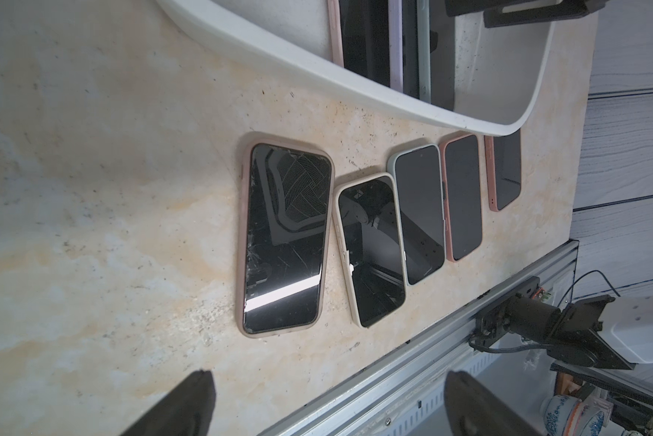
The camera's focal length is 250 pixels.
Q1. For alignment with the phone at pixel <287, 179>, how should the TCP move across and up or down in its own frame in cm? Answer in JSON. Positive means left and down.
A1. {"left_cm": 2.7, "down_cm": -3.3}

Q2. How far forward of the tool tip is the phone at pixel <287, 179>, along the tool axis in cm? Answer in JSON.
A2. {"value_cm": 14.1}

